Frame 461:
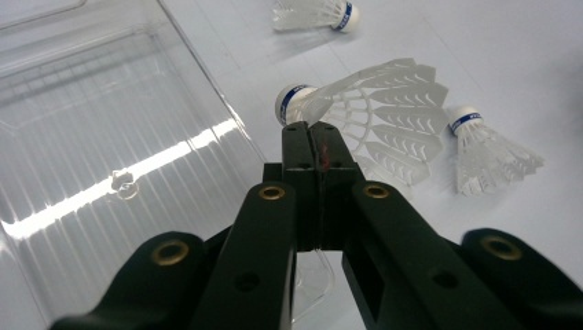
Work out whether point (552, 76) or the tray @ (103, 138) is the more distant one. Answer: Point (552, 76).
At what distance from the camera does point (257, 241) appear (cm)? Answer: Roughly 6.3 centimeters.
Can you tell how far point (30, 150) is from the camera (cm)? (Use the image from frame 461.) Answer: Roughly 21.4 centimeters.
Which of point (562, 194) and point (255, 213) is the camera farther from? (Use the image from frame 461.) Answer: Point (562, 194).
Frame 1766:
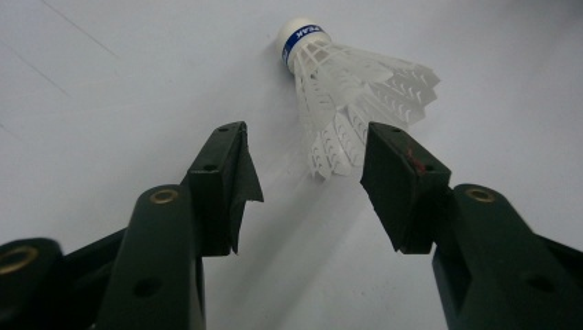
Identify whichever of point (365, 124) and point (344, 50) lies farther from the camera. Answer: Point (365, 124).
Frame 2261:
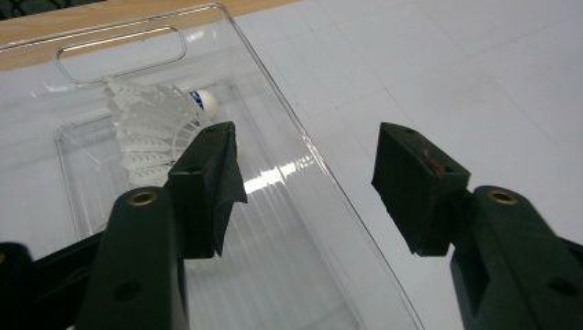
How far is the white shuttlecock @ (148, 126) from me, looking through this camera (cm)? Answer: Roughly 19.3 centimeters.
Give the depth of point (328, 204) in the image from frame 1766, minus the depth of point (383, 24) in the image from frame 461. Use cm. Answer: -16.3 centimeters.
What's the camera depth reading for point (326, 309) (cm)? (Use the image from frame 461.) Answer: Roughly 22.0 centimeters.
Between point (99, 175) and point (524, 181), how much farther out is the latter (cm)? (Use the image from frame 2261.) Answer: Roughly 4.0 centimeters.
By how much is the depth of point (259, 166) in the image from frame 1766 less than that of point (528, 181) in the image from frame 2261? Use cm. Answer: 12.0 centimeters.
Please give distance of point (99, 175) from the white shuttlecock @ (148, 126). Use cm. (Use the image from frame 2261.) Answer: Roughly 7.5 centimeters.
